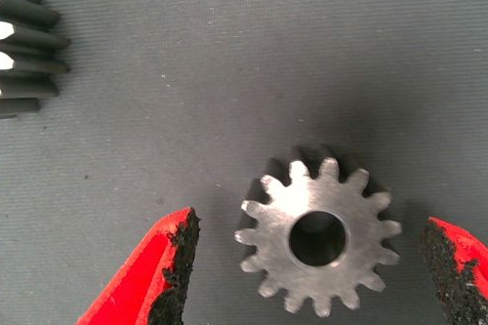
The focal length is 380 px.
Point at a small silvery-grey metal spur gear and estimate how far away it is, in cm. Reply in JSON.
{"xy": [301, 260], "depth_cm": 9.7}
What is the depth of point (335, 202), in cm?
9.4
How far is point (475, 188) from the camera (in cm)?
11.6
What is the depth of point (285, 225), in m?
0.095
